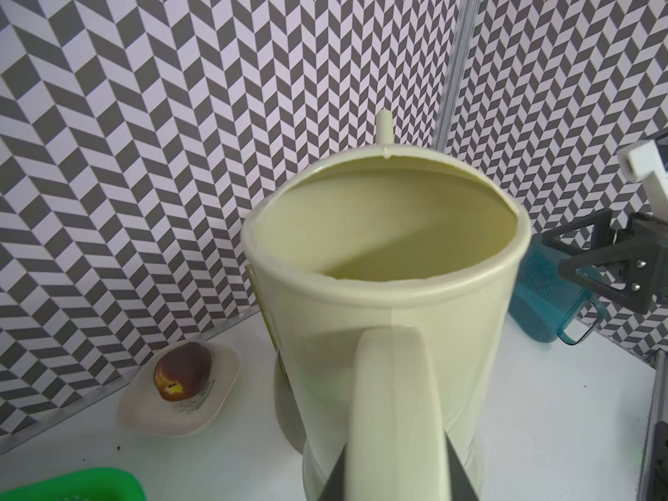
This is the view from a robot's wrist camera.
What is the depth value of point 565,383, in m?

Roughly 0.49 m.

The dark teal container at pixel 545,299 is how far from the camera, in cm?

54 cm, roughly.

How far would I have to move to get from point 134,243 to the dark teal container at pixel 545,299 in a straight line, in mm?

755 mm

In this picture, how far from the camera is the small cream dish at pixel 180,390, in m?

Around 0.47 m.

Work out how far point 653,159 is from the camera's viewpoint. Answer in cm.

Its depth is about 22 cm.

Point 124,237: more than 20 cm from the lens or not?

Yes.

